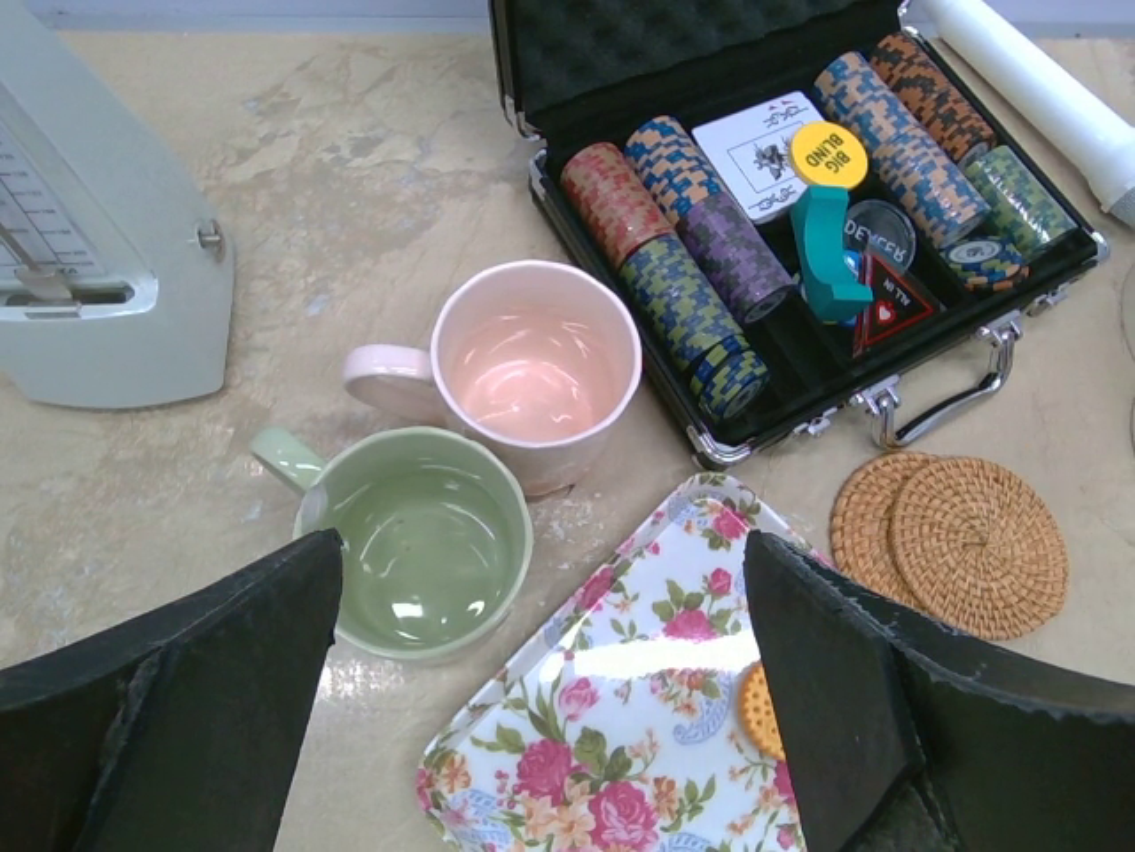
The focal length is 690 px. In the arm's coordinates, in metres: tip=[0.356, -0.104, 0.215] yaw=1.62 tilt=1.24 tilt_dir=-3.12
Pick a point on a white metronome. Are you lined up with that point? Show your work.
White metronome: pixel (116, 252)
Where the gripper would land if it went straight down: (515, 641)
Gap right in the image ~ -0.172 m
Gap up in the image ~ 0.141 m
Image right, in the arm's axes = (cos(yaw), sin(yaw)) = (cos(1.62), sin(1.62)) = (-0.049, 0.999)
Image up, in the arm's axes = (-sin(yaw), cos(yaw)) = (-0.999, -0.049)
Move = gap right * image right + gap up * image up = -0.172 * (-0.049, 0.999) + 0.141 * (-0.999, -0.049) = (-0.132, -0.179) m
Goal = tip + move = (0.356, -0.104) + (-0.132, -0.179) = (0.224, -0.283) m
Distance to move = sqrt((-0.132)**2 + (-0.179)**2) = 0.222 m
Lined up (within 0.02 m)? 0.222 >= 0.02, so no
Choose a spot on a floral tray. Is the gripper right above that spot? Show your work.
Floral tray: pixel (600, 744)
Where the gripper would land if it went straight down: (515, 641)
Gap right in the image ~ 0.041 m
Gap up in the image ~ -0.045 m
Image right, in the arm's axes = (cos(yaw), sin(yaw)) = (cos(1.62), sin(1.62)) = (-0.049, 0.999)
Image up, in the arm's axes = (-sin(yaw), cos(yaw)) = (-0.999, -0.049)
Move = gap right * image right + gap up * image up = 0.041 * (-0.049, 0.999) + (-0.045) * (-0.999, -0.049) = (0.043, 0.043) m
Goal = tip + move = (0.356, -0.104) + (0.043, 0.043) = (0.399, -0.061) m
Distance to move = sqrt(0.043**2 + 0.043**2) = 0.061 m
Lined up (within 0.02 m)? 0.061 >= 0.02, so no
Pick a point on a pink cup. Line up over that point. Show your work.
Pink cup: pixel (529, 368)
Where the gripper would land if it went straight down: (515, 641)
Gap right in the image ~ 0.002 m
Gap up in the image ~ 0.138 m
Image right, in the arm's axes = (cos(yaw), sin(yaw)) = (cos(1.62), sin(1.62)) = (-0.049, 0.999)
Image up, in the arm's axes = (-sin(yaw), cos(yaw)) = (-0.999, -0.049)
Move = gap right * image right + gap up * image up = 0.002 * (-0.049, 0.999) + 0.138 * (-0.999, -0.049) = (-0.138, -0.005) m
Goal = tip + move = (0.356, -0.104) + (-0.138, -0.005) = (0.218, -0.109) m
Distance to move = sqrt((-0.138)**2 + (-0.005)**2) = 0.138 m
Lined up before the move (within 0.02 m)? 0.138 >= 0.02, so no
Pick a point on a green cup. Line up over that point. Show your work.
Green cup: pixel (428, 513)
Where the gripper would land if it went straight down: (515, 641)
Gap right in the image ~ -0.044 m
Gap up in the image ~ 0.057 m
Image right, in the arm's axes = (cos(yaw), sin(yaw)) = (cos(1.62), sin(1.62)) = (-0.049, 0.999)
Image up, in the arm's axes = (-sin(yaw), cos(yaw)) = (-0.999, -0.049)
Move = gap right * image right + gap up * image up = -0.044 * (-0.049, 0.999) + 0.057 * (-0.999, -0.049) = (-0.055, -0.047) m
Goal = tip + move = (0.356, -0.104) + (-0.055, -0.047) = (0.301, -0.151) m
Distance to move = sqrt((-0.055)**2 + (-0.047)**2) = 0.072 m
Lined up before the move (within 0.02 m)? 0.072 >= 0.02, so no
